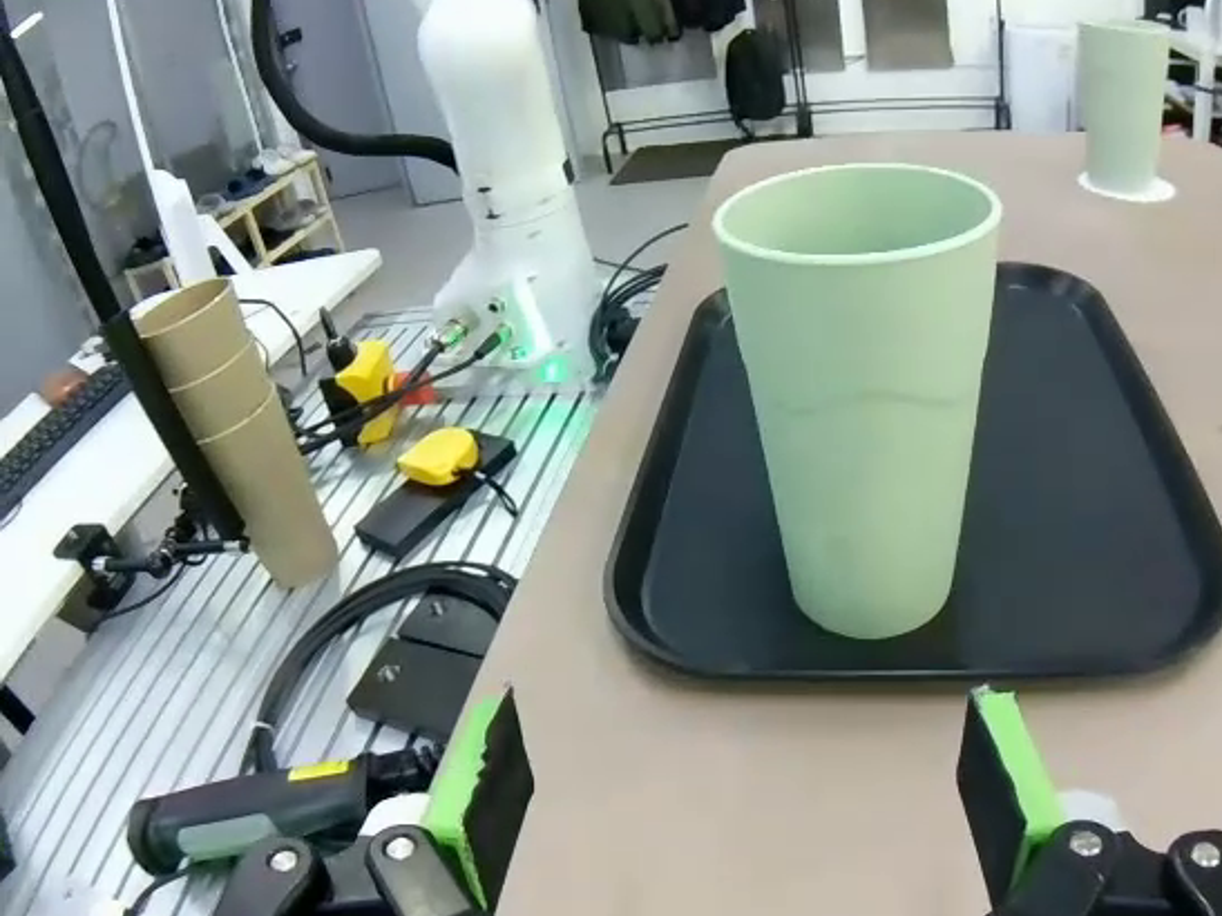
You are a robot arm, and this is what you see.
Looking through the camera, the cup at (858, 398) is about 23 cm away.
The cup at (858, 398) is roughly 7 cm across.
